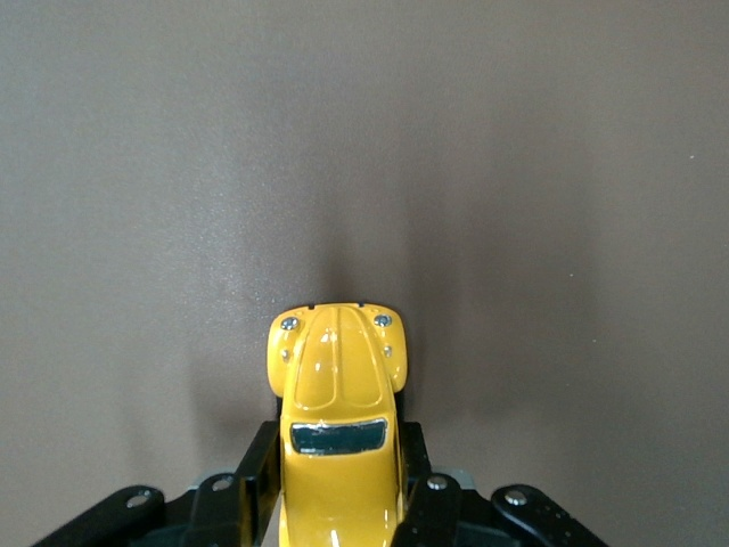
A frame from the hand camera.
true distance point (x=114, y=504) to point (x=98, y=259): 8.5 centimeters
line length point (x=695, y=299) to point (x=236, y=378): 17.7 centimeters
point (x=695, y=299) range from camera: 16.9 centimeters
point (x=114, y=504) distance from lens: 10.6 centimeters
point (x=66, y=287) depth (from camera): 15.4 centimeters
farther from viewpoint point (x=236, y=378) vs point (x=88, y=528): Point (x=236, y=378)
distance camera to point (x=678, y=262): 16.8 centimeters
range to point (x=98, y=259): 15.4 centimeters
